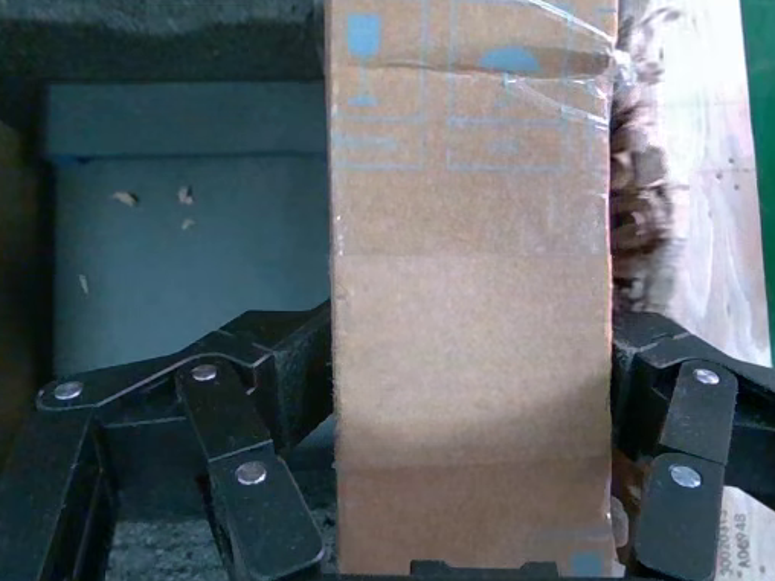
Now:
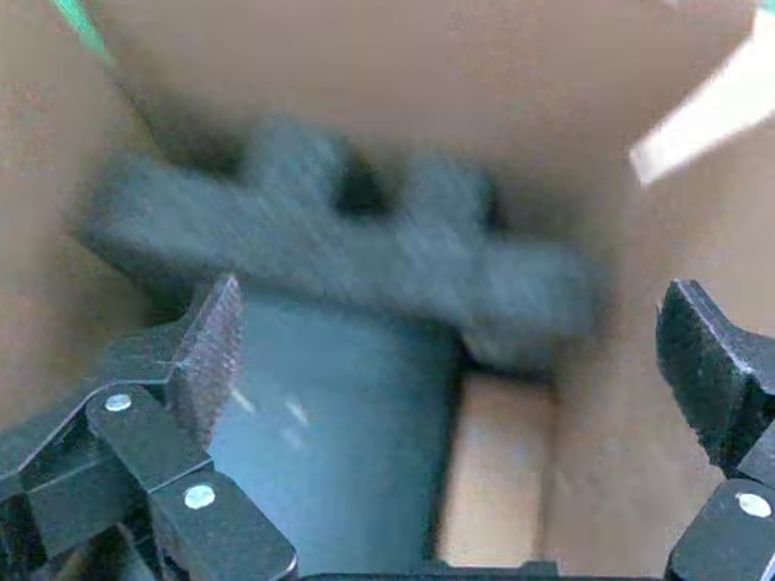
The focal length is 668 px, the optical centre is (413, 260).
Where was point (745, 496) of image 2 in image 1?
on the gripper
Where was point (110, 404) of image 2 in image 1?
on the gripper
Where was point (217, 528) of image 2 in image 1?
on the gripper
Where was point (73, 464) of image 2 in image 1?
on the gripper
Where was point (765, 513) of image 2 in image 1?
on the gripper
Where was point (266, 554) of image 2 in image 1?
on the gripper
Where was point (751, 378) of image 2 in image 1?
on the gripper
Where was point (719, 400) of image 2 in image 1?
on the gripper
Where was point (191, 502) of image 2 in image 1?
on the gripper
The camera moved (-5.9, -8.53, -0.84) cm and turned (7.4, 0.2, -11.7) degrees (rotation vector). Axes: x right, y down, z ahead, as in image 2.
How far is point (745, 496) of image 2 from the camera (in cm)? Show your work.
In image 1: it moves with the camera, so can't triangulate
Estimated depth ≈ 8.4 cm
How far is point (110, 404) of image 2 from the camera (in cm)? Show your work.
In image 1: it moves with the camera, so can't triangulate
Estimated depth ≈ 10.2 cm
